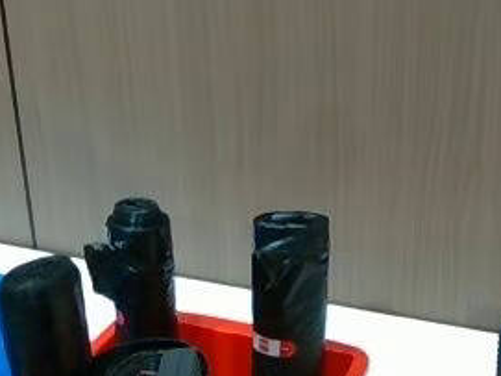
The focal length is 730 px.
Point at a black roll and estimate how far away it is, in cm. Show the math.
Pixel: (289, 262)
Edges: (254, 345), (322, 345)
Span in the image = 322 - 254 = 68 px
True span: about 4.1 cm
Depth = focal length * true span / span in the image = 730 * 4.1 / 68 = 44.0 cm
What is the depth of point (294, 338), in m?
0.428
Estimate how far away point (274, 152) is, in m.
0.630
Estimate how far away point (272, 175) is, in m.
0.637
